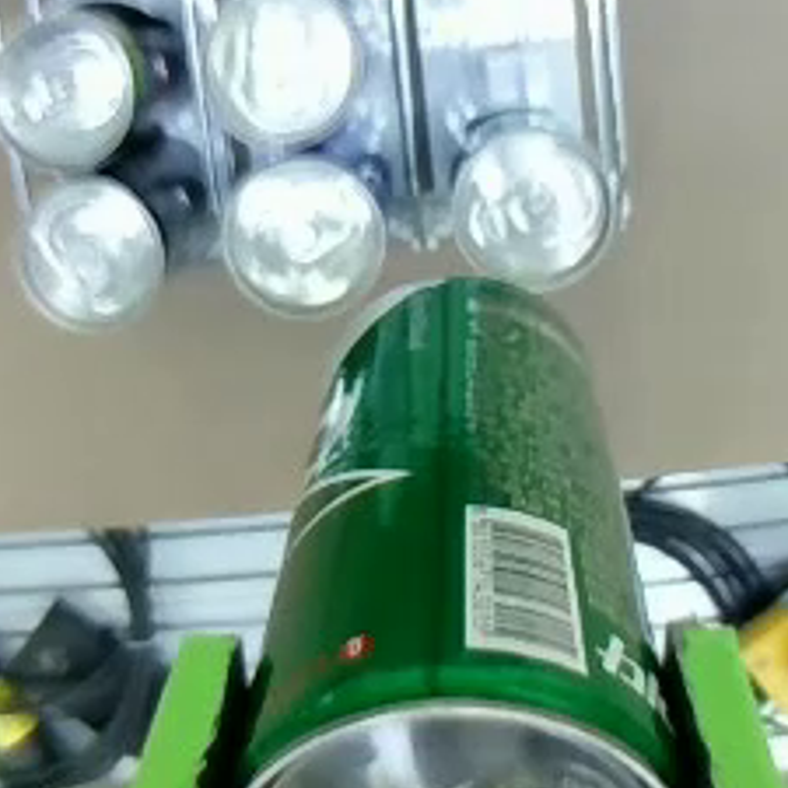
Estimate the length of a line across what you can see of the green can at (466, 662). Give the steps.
Real size ≈ 4.2 cm
Edge pixels: (252, 705), (647, 627)
Size in pixels = sqrt((647 - 252)^2 + (705 - 627)^2) = 403 px
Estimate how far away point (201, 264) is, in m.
0.539
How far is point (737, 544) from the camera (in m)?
0.738
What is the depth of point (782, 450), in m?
0.574
